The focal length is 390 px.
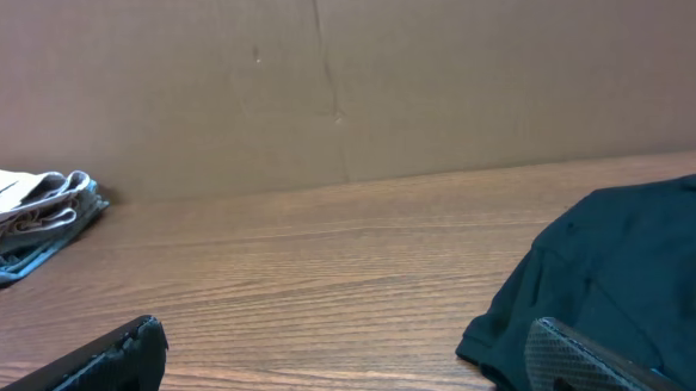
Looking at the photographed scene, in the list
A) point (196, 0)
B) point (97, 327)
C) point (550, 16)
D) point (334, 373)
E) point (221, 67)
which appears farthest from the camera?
point (221, 67)

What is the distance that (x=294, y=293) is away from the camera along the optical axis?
0.41 meters

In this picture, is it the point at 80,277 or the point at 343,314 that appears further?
the point at 80,277

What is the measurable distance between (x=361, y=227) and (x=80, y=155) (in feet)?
1.81

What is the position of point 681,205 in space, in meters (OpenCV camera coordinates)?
(0.336, 0.010, 0.389)

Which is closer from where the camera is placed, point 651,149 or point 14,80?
point 651,149

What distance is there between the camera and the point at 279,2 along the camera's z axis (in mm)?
526

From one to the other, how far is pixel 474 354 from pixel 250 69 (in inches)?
19.14

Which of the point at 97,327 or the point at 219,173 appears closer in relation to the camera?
the point at 97,327

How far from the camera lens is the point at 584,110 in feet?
1.80

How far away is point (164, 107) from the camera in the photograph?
628 mm

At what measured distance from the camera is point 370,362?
315 mm

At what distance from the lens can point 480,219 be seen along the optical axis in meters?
0.48

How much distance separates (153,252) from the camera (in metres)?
0.55

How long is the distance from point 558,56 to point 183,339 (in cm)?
57.1

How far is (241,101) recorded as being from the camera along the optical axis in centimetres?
60.5

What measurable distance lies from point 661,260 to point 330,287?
11.69 inches

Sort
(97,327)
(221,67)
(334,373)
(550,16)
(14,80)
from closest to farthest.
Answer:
(334,373)
(97,327)
(550,16)
(221,67)
(14,80)

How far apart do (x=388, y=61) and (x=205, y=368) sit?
0.44 metres

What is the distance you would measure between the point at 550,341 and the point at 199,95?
624 millimetres

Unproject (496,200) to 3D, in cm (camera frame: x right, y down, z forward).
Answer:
(19.6, 0.7, 51.4)

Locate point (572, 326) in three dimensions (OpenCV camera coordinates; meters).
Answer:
(0.163, 0.095, 0.280)

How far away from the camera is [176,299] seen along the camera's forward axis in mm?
438
